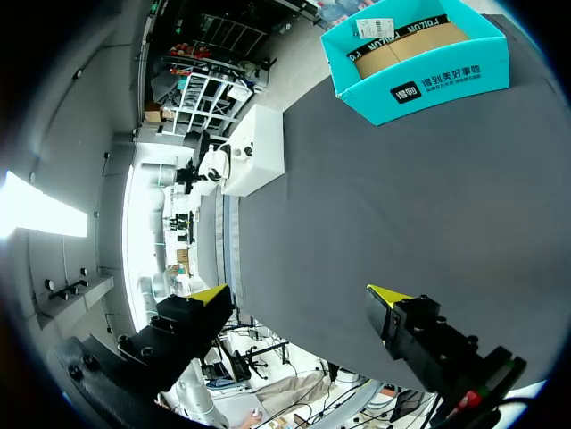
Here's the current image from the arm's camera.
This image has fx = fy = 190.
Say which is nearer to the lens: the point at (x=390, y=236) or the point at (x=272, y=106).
point at (x=390, y=236)
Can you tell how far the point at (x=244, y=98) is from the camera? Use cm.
297
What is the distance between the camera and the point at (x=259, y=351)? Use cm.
167
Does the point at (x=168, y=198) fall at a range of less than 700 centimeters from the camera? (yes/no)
Yes.
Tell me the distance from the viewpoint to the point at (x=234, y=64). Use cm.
238
